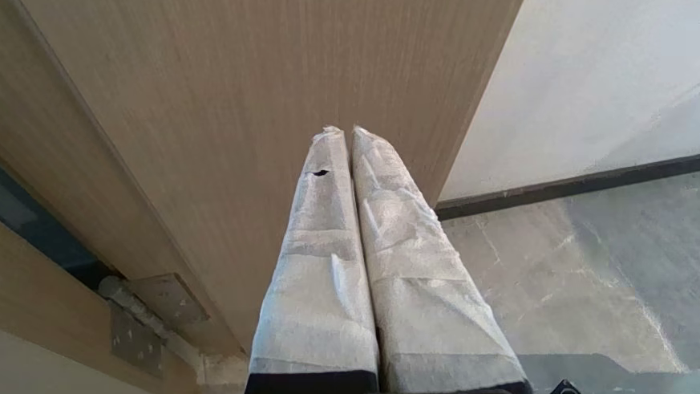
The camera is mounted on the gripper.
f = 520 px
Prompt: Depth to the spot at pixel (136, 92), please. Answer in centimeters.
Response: Around 21.2 cm.

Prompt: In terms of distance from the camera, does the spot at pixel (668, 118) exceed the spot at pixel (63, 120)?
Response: yes

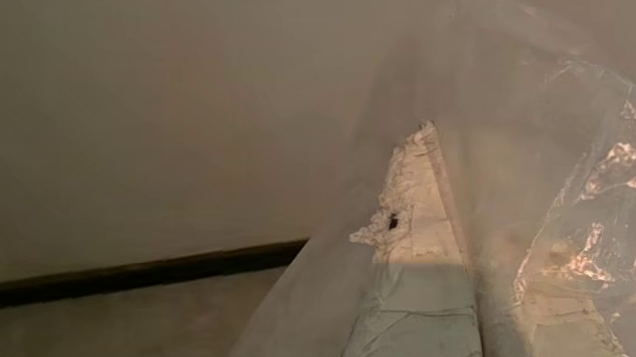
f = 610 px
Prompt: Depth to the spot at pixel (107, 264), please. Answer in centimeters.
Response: Around 89.8 cm.

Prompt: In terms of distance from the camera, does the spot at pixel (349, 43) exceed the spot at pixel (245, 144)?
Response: no

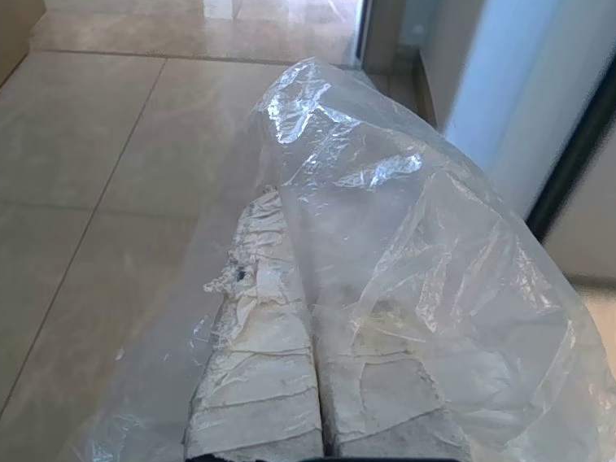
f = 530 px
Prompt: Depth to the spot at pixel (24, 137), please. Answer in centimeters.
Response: Around 117.4 cm.

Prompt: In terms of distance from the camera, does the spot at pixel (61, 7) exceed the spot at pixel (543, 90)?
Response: yes

